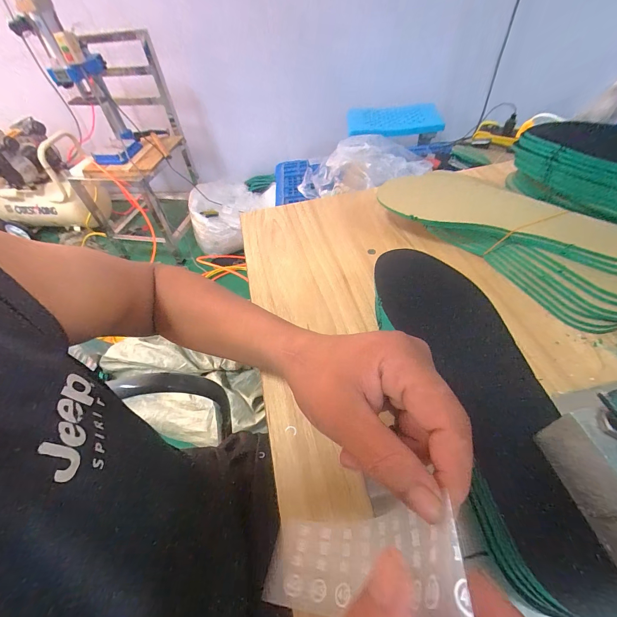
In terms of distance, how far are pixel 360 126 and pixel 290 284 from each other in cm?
135.0

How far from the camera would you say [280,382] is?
0.293 metres

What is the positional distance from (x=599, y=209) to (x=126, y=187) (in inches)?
60.10

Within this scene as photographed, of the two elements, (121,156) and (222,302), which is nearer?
(222,302)

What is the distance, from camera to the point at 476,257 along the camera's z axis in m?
0.381

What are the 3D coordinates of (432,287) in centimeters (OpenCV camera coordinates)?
(13.1, -2.2, 32.3)

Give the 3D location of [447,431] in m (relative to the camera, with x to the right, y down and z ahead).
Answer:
(0.059, 0.052, 0.130)

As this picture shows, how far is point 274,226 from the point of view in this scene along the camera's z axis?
45.2 cm

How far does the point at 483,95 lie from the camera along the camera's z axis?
1.323m

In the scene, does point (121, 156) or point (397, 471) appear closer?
point (397, 471)

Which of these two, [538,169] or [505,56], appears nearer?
[538,169]

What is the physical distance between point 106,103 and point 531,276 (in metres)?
1.559

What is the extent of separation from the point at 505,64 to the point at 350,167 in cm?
93.5

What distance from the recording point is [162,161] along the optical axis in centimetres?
129.1

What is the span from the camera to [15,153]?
1.493 meters

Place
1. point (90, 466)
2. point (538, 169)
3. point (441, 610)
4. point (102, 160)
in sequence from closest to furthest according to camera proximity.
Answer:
1. point (441, 610)
2. point (90, 466)
3. point (538, 169)
4. point (102, 160)

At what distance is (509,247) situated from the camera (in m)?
0.349

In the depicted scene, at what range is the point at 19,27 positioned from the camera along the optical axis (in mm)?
957

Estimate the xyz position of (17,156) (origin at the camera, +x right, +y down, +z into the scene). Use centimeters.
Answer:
(-142.2, -74.1, 149.4)

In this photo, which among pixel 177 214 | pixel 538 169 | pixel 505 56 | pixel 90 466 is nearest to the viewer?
pixel 90 466

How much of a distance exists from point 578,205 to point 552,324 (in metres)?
0.168

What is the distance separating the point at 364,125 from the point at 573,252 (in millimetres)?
1327

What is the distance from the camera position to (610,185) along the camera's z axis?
0.336 m
